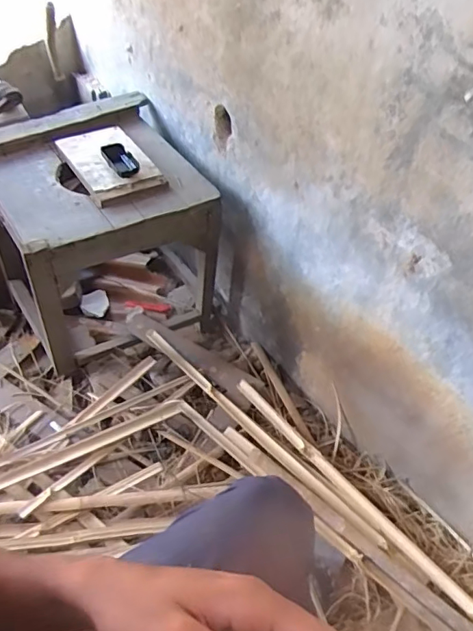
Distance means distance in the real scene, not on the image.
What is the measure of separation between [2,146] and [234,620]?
1.149m

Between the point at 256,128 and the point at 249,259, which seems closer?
the point at 256,128

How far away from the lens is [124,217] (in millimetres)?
1027

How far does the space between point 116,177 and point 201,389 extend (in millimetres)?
500

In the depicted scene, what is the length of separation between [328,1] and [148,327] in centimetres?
81.5

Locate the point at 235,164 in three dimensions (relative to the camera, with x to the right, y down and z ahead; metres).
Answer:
(-0.004, -0.313, 1.096)

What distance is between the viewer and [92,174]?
1091mm

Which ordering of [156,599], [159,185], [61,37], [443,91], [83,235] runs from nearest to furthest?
[156,599], [443,91], [83,235], [159,185], [61,37]

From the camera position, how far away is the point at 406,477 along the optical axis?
41.19 inches

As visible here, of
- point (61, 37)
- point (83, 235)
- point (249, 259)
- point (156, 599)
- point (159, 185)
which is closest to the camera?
point (156, 599)

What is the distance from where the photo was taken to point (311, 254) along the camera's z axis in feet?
3.310

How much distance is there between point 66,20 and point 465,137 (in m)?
1.527

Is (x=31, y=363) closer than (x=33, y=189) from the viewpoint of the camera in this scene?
No

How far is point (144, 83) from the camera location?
127.7cm

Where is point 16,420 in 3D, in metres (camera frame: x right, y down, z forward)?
(-0.484, 0.231, 1.118)

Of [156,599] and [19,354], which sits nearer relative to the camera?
[156,599]

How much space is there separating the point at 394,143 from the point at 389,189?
6.6 centimetres

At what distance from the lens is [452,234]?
73.6 cm

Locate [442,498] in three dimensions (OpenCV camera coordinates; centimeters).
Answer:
(38.5, 34.3, 97.4)

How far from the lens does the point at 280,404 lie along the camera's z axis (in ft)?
3.925

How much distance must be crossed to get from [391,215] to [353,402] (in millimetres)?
443

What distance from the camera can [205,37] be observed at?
102.6 centimetres

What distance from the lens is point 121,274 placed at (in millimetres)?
1494
